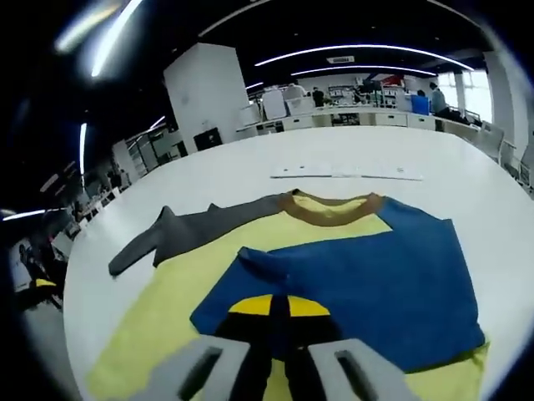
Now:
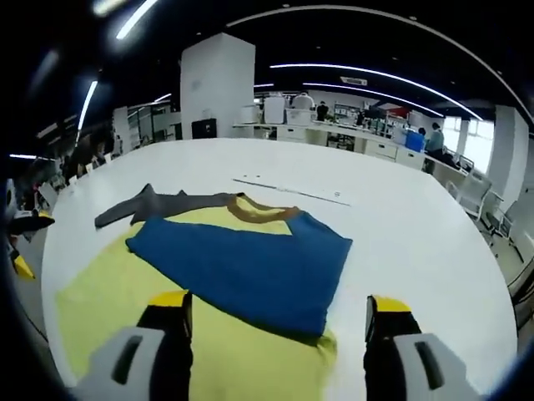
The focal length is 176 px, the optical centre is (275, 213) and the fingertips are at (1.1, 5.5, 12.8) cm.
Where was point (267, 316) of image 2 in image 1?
[423, 353]
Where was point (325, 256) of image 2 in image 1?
[441, 247]
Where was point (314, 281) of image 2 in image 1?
[446, 281]
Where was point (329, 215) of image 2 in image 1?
[410, 196]
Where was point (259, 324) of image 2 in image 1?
[417, 367]
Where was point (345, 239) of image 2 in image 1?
[443, 220]
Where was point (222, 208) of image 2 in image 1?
[280, 215]
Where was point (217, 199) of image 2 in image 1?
[266, 204]
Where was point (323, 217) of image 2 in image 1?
[405, 200]
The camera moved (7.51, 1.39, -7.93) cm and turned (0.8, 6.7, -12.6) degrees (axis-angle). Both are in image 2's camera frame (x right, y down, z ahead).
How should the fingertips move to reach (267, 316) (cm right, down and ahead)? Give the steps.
Same point in image 1: (423, 353)
Lens distortion: too large to triangulate
Depth: about 14.3 cm
Right of the camera: about -0.8 cm
Down from the camera: about 9.5 cm
Offset = (right, down, depth) - fingertips = (-0.8, 9.5, 14.3) - (1.1, 5.5, 12.8) = (-1.9, 4.0, 1.5) cm
Would the fingertips close on that exact spot? no
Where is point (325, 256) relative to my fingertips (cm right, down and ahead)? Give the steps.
Same point in image 1: (441, 247)
Lens distortion: too large to triangulate
Depth: about 20.9 cm
Right of the camera: about 6.2 cm
Down from the camera: about 5.4 cm
Offset = (right, down, depth) - fingertips = (6.2, 5.4, 20.9) - (1.1, 5.5, 12.8) = (5.1, -0.1, 8.1) cm
Would the fingertips close on that exact spot? no
